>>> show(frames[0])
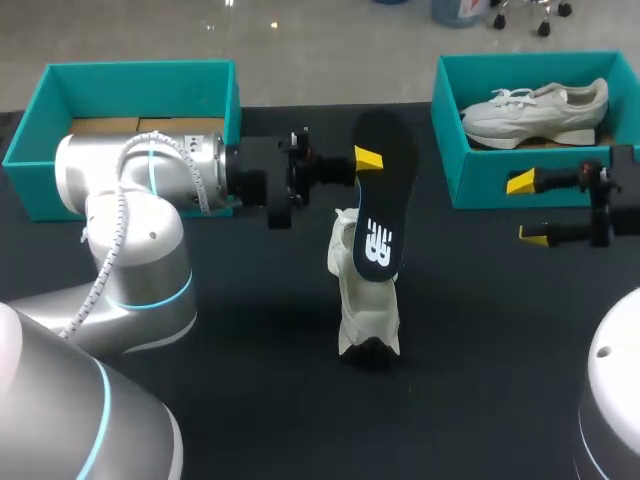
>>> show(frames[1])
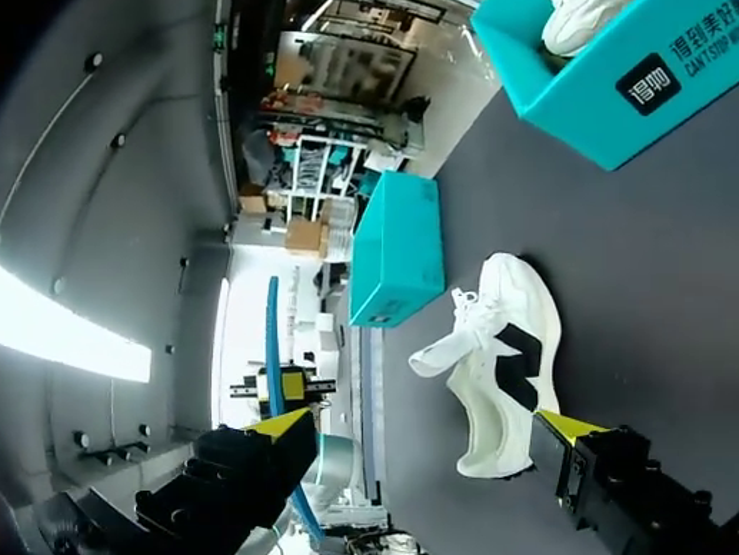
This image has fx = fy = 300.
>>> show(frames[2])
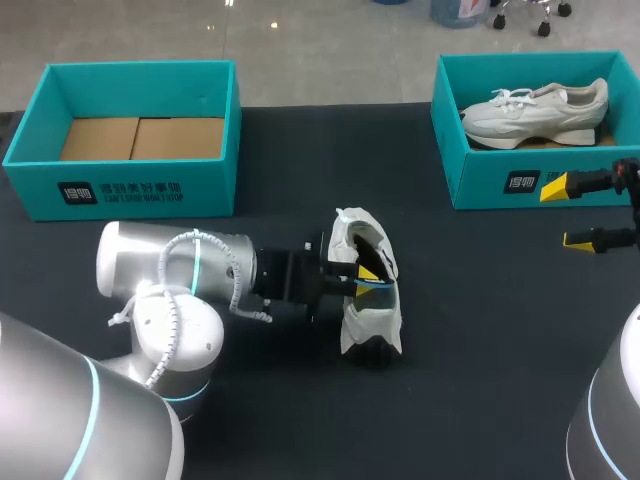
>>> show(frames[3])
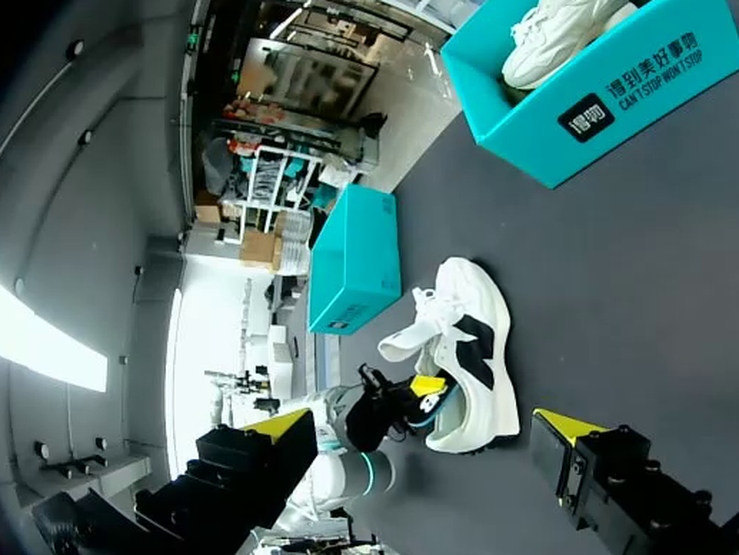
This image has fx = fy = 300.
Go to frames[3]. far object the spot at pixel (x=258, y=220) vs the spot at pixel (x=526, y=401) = the spot at pixel (x=258, y=220)
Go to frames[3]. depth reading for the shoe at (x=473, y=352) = 0.36 meters
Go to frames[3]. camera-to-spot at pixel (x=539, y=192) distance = 0.36 meters
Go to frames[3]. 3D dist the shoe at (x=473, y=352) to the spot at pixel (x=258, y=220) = 4.95 meters
